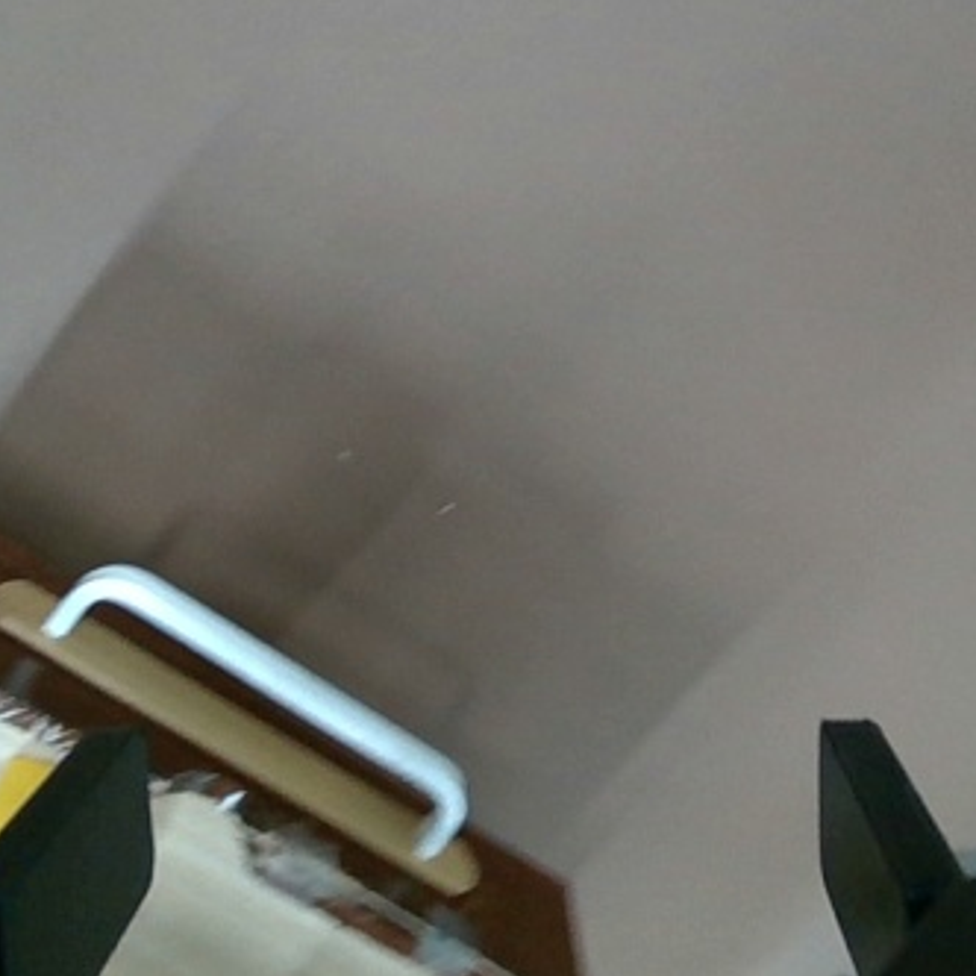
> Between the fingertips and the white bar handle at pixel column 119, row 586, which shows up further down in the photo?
the fingertips
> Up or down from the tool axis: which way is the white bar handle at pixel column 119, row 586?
down
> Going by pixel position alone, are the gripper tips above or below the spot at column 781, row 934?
above
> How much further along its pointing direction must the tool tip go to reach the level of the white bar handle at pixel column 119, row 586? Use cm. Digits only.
22.0
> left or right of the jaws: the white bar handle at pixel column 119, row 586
left
